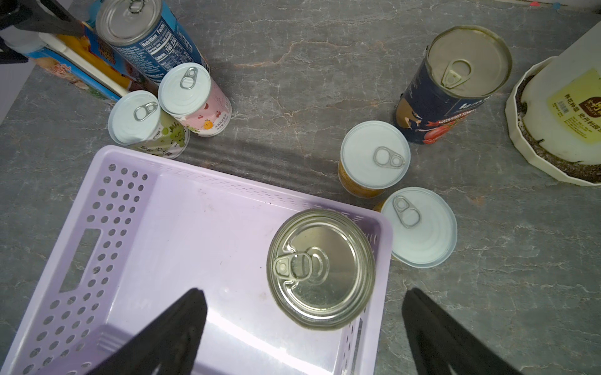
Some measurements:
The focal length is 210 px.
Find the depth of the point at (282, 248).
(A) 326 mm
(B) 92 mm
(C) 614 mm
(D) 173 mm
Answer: (D)
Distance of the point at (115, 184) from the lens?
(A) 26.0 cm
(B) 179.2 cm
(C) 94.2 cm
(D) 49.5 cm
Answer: (A)
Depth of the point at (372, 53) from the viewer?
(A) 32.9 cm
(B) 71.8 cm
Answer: (A)
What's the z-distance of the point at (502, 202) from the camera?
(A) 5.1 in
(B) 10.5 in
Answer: (B)
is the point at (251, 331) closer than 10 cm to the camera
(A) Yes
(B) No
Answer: (B)
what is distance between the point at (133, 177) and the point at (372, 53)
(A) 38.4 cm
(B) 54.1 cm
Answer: (A)
